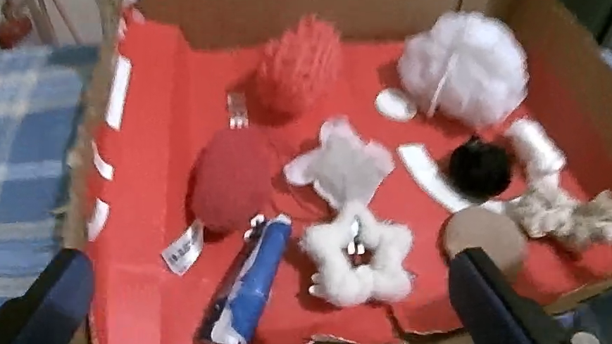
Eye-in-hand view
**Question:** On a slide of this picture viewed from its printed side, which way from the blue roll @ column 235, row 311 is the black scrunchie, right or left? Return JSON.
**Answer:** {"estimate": "right"}

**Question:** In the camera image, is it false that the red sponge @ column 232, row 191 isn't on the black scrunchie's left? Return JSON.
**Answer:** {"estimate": "yes"}

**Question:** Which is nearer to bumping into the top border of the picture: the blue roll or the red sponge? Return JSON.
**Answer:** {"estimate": "the red sponge"}

